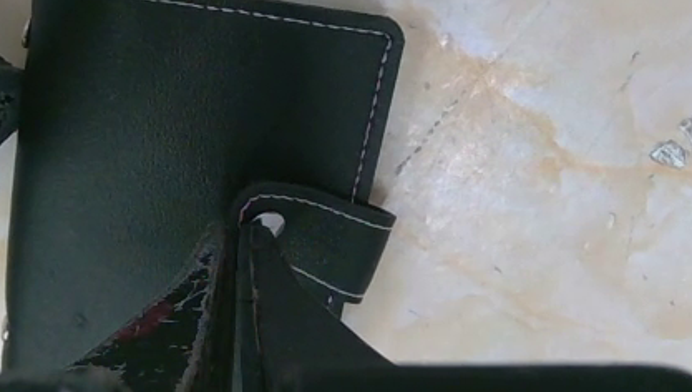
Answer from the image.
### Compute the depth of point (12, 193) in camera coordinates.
About 167 millimeters.

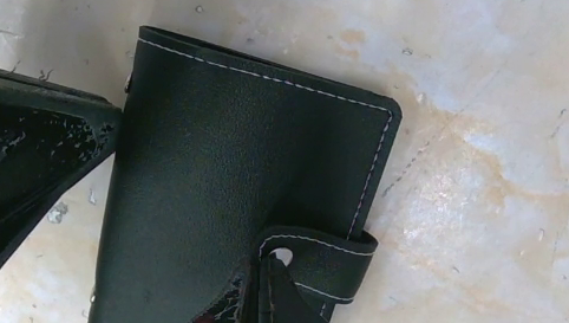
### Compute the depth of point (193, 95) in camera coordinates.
About 154 millimeters.

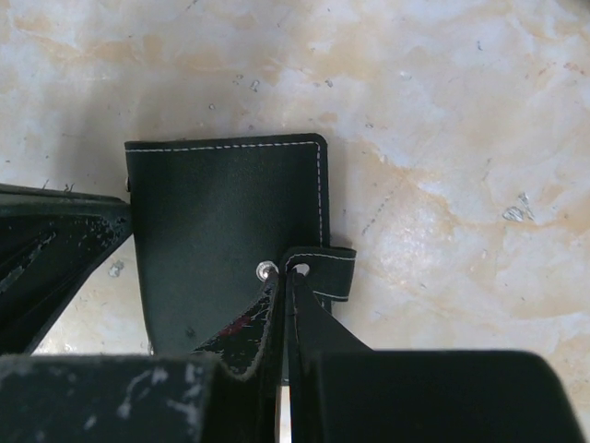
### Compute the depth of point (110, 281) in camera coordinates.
About 182 millimeters.

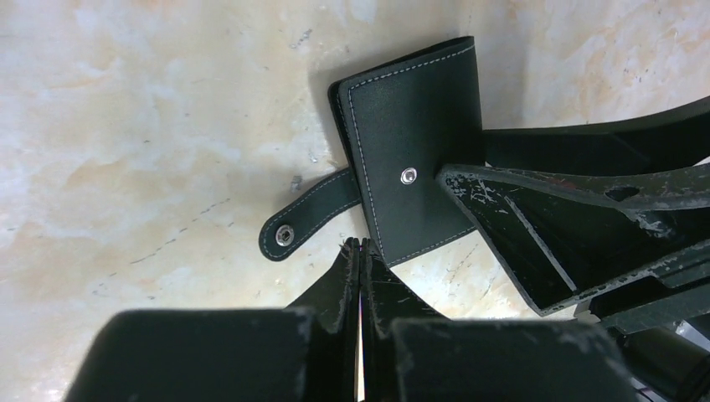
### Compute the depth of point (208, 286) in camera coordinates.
About 172 millimeters.

